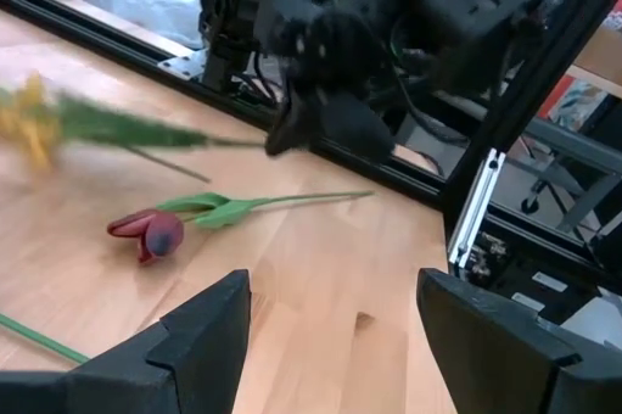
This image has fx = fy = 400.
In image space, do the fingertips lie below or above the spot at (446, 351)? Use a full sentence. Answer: The fingertips appear above the spot at (446, 351) in the shot.
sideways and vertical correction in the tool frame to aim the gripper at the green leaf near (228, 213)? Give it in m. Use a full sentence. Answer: It's 0.073 m to the left and 0.061 m down in the gripper's frame.
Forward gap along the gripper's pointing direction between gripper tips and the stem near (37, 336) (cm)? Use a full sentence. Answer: Along where the gripper points, the separation between its tips and the stem near (37, 336) is 9.1 cm.
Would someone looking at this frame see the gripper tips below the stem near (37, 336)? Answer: Nope.
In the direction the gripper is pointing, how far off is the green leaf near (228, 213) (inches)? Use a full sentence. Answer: The axial distance from the jaws to the green leaf near (228, 213) is 9.8 in.
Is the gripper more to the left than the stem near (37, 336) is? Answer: Nope
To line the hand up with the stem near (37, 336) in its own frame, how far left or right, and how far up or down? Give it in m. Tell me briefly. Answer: Shift 0.159 m to the left and 0.082 m down.
